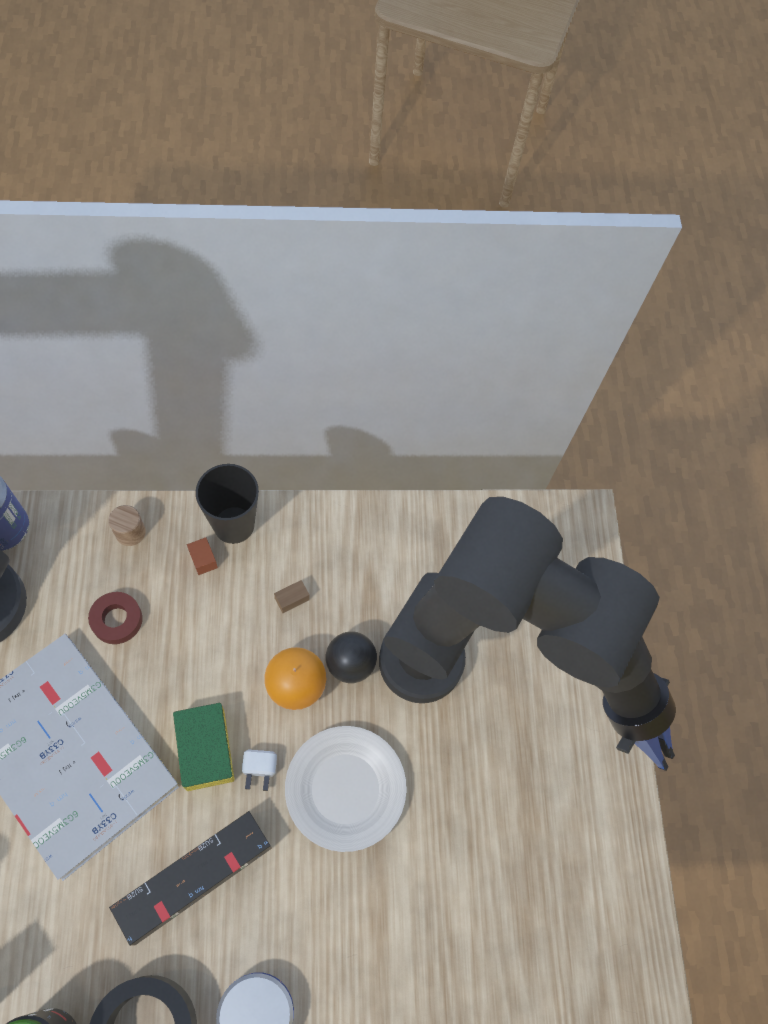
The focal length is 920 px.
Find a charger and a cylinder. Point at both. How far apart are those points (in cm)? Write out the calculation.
Charger: pixel (259, 766), depth ≈ 113.4 cm
Cylinder: pixel (127, 525), depth ≈ 123.0 cm
Gap in the image plane ≈ 35.1 cm
Depth gap = 123.0 - 113.4 = 9.6 cm
Straight-line distance = √(gap in the image plane² + depth gap²) = √(35.1² + 9.6²) = 36.4 cm
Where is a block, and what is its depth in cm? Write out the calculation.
Location: (291, 596)
Opposite edges: (277, 603), (306, 589)
Size in the image = √((306 - 277)² + (603 - 589)²) = 32 px
Actual size ≈ 4.3 cm
Distance from the camera = focal length · actual size / size in the image = 920 · 4.3 / 32 = 123.6 cm
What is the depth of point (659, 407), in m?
2.281
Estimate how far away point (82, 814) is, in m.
1.099
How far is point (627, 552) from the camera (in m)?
2.112
